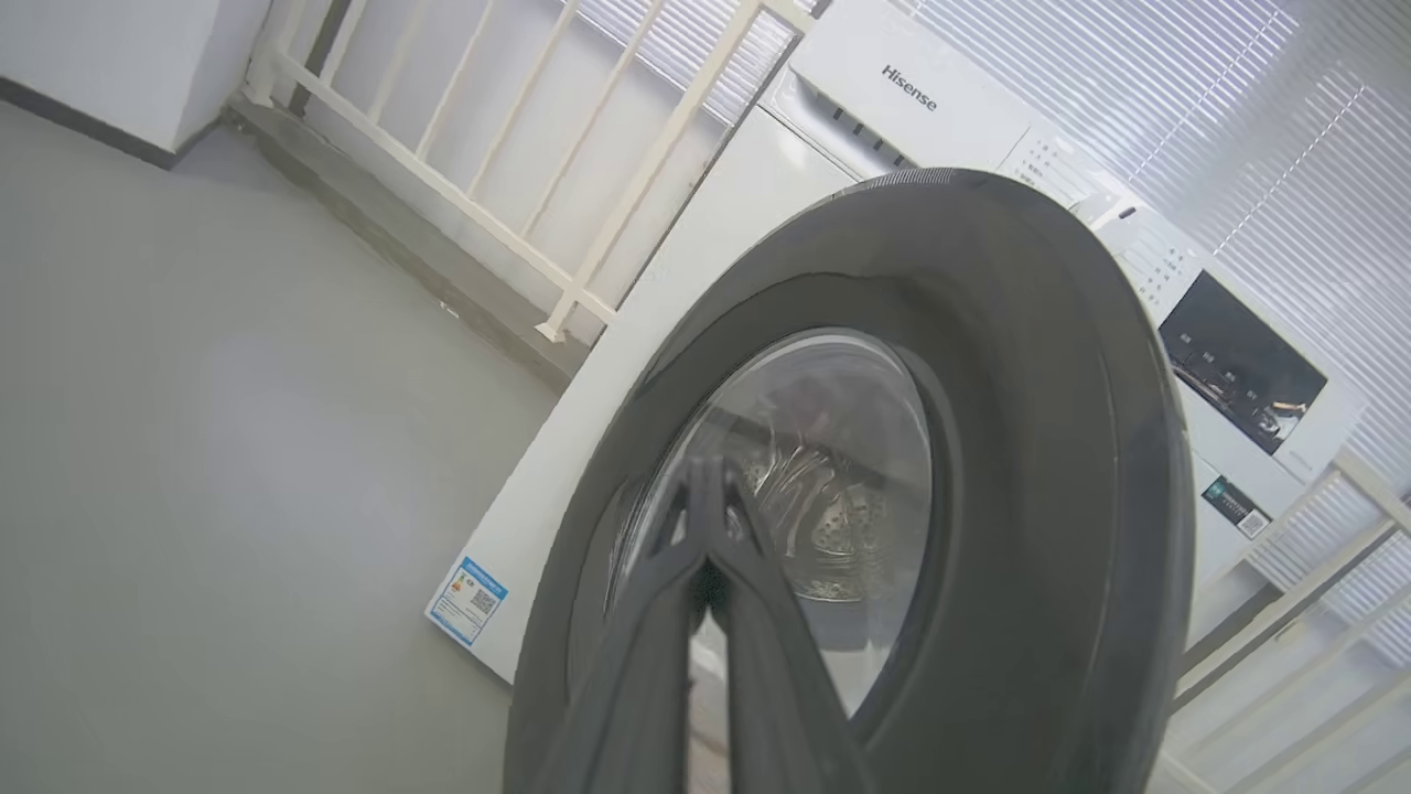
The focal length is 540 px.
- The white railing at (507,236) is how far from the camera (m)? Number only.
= 1.578
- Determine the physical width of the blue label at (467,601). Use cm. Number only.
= 7.2
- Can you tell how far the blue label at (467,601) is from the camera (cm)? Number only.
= 67.9
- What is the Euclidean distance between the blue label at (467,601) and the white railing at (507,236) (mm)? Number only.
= 1226
